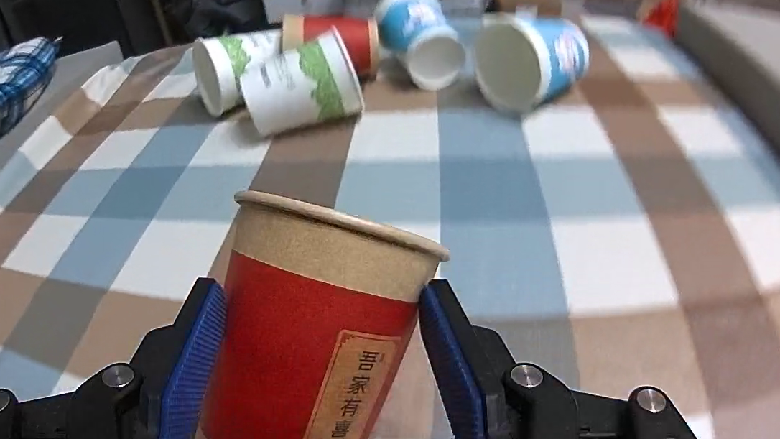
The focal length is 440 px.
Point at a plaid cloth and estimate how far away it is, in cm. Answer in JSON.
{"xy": [628, 233], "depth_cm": 20.5}
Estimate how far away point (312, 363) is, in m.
0.102
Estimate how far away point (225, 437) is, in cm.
10.5
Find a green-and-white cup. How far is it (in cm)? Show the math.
Pixel: (309, 85)
Opposite edges: (249, 110), (353, 67)
Size in pixels = sqrt((353 - 249)**2 + (110 - 67)**2) = 113 px
Actual size ~ 8.2 cm
Depth = focal length * actual size / size in pixels = 440 * 8.2 / 113 = 31.9 cm
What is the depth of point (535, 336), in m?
0.174
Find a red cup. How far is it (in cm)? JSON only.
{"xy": [321, 285], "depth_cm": 10.2}
